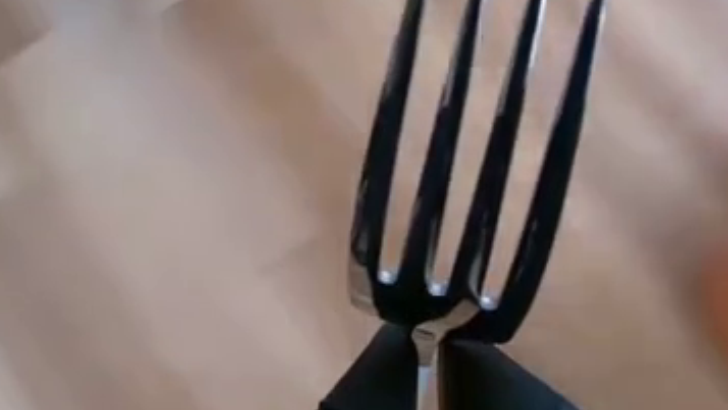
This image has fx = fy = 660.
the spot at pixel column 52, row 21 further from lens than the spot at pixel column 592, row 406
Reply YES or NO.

YES

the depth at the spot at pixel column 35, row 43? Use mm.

283mm

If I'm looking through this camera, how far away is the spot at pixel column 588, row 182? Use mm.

270mm

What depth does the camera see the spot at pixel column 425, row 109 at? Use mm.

279mm

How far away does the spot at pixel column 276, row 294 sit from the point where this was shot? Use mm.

254mm

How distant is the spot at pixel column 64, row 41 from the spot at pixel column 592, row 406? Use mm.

260mm

